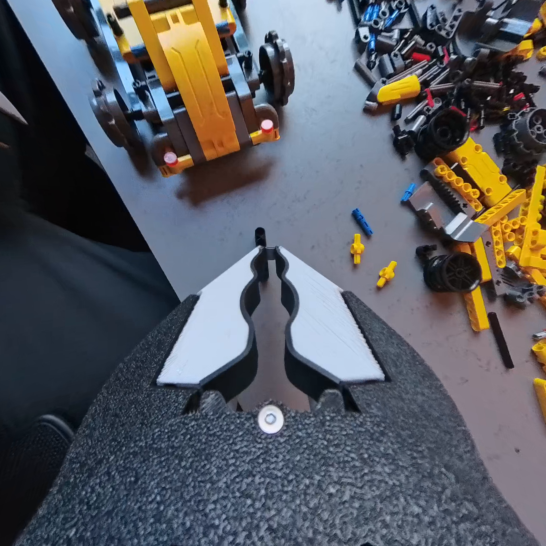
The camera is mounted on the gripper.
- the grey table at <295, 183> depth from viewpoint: 180 mm
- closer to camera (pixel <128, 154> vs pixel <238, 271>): pixel <238, 271>
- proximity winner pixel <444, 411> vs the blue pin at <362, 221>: pixel <444, 411>
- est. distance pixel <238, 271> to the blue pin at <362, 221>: 117 mm
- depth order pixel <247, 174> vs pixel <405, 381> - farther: pixel <247, 174>
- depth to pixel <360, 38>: 183 mm
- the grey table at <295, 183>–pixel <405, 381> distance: 155 mm
